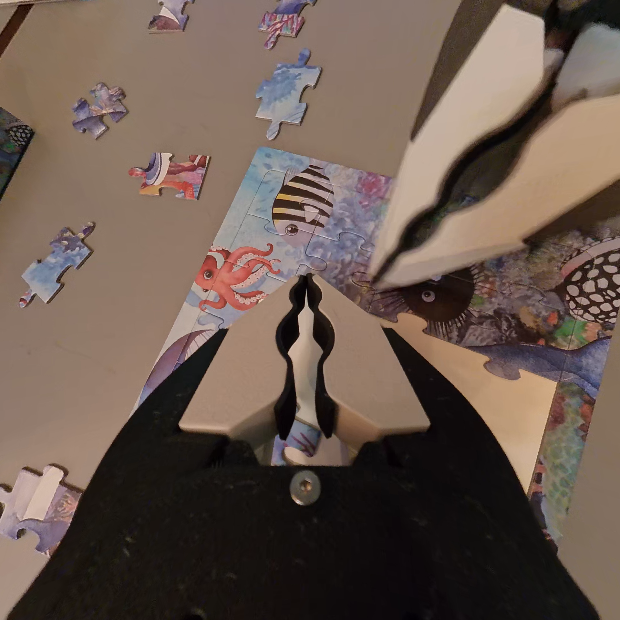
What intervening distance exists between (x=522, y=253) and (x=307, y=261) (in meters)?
0.115

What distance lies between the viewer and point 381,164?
0.161 metres

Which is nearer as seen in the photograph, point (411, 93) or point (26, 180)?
point (411, 93)

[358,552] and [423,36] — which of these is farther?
[423,36]

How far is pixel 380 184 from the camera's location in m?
0.158

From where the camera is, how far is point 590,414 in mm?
119

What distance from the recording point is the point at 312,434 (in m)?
0.136

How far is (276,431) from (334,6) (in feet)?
0.941

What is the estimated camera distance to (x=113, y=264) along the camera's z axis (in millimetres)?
179

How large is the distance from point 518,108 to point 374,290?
88mm

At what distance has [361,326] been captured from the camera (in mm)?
98

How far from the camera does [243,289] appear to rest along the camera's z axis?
15.9 centimetres

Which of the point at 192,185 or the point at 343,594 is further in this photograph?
the point at 192,185

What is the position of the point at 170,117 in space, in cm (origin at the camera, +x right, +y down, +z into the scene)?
(-10.6, -14.7, 19.8)

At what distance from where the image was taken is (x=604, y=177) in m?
0.073

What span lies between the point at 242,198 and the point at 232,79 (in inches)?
4.03

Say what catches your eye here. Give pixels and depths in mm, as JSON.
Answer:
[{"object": "assembled puzzle", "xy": [292, 214], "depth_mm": 164}, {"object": "red octopus", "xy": [234, 278], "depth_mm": 162}, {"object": "dark spiny fish", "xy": [432, 295], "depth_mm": 140}, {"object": "grey table", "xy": [100, 352], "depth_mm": 166}]

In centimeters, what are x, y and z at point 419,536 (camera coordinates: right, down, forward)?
(1.9, 3.8, 4.4)
